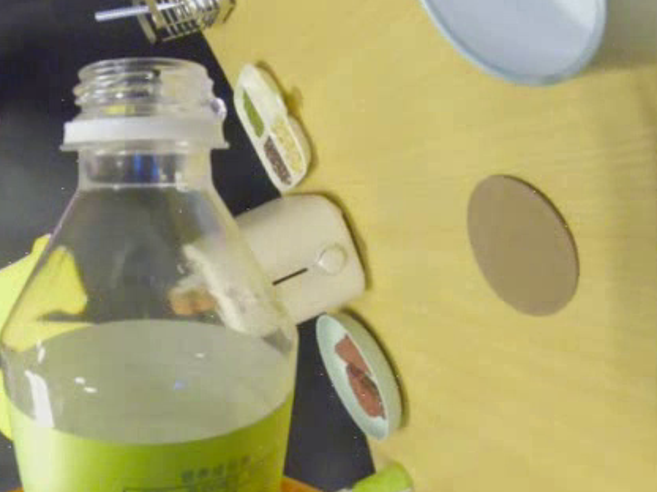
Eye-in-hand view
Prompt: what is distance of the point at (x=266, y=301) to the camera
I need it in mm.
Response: 103 mm

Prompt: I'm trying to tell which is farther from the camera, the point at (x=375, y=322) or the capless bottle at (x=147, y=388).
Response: The point at (x=375, y=322)

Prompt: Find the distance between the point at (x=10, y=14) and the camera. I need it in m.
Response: 0.640 m

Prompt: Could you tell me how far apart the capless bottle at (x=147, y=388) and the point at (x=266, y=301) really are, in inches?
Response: 1.3 in

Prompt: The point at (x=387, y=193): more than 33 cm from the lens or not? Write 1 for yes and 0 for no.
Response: 1

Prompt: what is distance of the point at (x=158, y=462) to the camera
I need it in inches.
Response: 3.2 in

